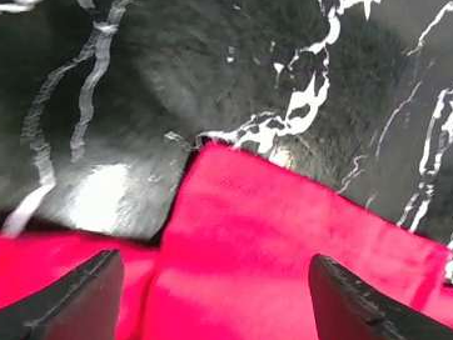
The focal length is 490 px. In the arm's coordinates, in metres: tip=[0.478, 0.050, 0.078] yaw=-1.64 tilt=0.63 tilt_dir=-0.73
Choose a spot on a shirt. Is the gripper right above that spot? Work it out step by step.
Shirt: at (245, 334)
Going straight down, the gripper lands at: (156, 196)
Error right in the image: about 0.040 m
Error up in the image: about -0.076 m
Image right, in the arm's axes = (cos(yaw), sin(yaw)) = (cos(-1.64), sin(-1.64)) = (-0.069, -0.998)
Image up, in the arm's axes = (-sin(yaw), cos(yaw)) = (0.998, -0.069)
Move = error right * image right + error up * image up = 0.040 * (-0.069, -0.998) + (-0.076) * (0.998, -0.069) = (-0.079, -0.035) m
Goal = tip + move = (0.478, 0.050) + (-0.079, -0.035) = (0.399, 0.015) m
Length of the move = sqrt((-0.079)^2 + (-0.035)^2) = 0.086 m
Lined up (within 0.02 m)? 0.086 >= 0.02, so no
